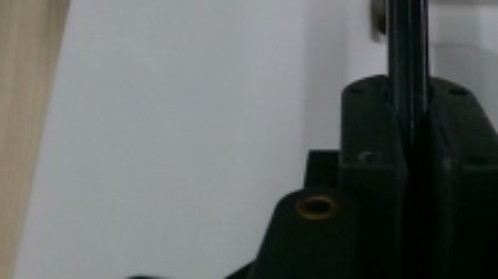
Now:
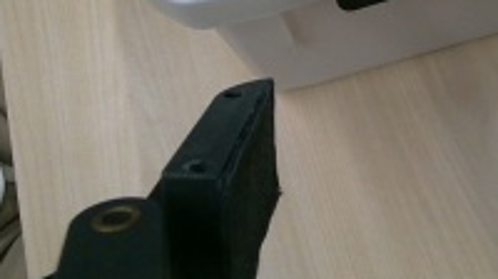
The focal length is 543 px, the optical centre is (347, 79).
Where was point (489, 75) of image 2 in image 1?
out of view
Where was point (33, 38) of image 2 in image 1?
out of view
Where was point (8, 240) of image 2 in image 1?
out of view
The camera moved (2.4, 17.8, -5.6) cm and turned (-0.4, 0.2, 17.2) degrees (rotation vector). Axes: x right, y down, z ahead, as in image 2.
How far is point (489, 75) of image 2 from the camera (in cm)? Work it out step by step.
Match in image 1: out of view, so can't triangulate
Estimated depth ≈ 28.4 cm
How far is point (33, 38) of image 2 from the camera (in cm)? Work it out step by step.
Match in image 1: out of view, so can't triangulate
Estimated depth ≈ 31.5 cm
